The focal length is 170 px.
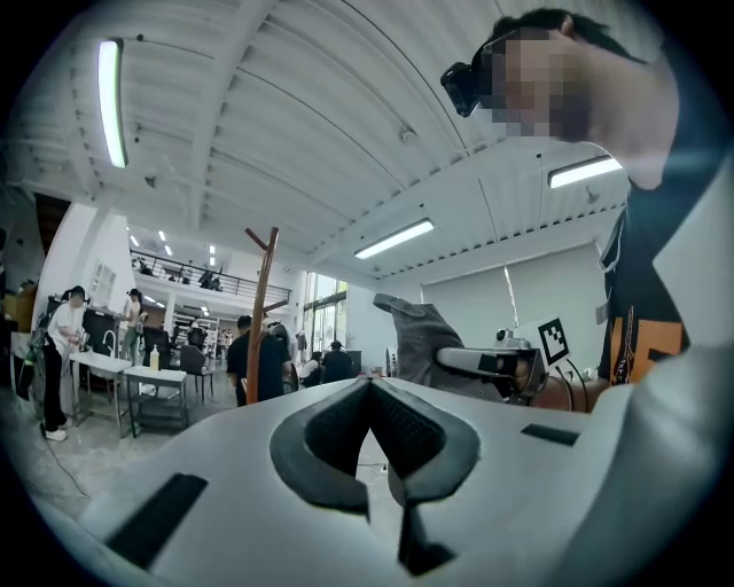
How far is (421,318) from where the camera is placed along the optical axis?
22.0cm

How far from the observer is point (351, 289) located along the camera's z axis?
5093 millimetres

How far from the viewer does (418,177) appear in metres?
1.574

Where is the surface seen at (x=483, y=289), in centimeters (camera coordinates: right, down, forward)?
(221.9, -5.1, 297.3)

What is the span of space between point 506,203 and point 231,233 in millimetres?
3961

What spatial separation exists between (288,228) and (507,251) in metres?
3.682

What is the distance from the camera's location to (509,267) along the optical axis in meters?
2.650

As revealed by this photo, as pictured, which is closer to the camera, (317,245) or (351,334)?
(317,245)

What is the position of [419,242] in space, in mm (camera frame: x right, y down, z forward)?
(868, -845, 2811)

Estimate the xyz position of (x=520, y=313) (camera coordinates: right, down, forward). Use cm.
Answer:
(266.7, 37.7, 245.3)

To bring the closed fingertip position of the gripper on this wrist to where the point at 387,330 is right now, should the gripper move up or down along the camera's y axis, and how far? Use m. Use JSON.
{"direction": "down", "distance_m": 0.889}

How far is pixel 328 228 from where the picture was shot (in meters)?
2.441

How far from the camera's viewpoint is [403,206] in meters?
1.904

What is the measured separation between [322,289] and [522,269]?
483.5 cm

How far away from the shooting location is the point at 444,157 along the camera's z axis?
1320mm

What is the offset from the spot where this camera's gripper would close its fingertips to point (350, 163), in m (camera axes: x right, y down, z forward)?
(-0.176, -1.288, 1.318)

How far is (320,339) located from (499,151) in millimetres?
5327

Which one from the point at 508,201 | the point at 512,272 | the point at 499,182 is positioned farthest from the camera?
the point at 512,272

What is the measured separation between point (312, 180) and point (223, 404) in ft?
11.000

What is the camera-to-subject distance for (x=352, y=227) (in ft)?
7.680

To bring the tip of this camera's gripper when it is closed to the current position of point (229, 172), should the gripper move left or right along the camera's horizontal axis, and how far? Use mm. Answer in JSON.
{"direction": "left", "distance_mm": 1478}

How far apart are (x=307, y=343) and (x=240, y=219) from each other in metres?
3.993

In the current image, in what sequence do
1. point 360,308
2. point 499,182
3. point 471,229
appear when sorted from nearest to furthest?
point 499,182, point 471,229, point 360,308

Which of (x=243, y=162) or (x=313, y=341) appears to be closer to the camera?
(x=243, y=162)

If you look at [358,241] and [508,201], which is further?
[358,241]

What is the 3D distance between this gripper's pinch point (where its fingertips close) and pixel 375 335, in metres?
4.327

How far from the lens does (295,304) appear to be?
5.253m
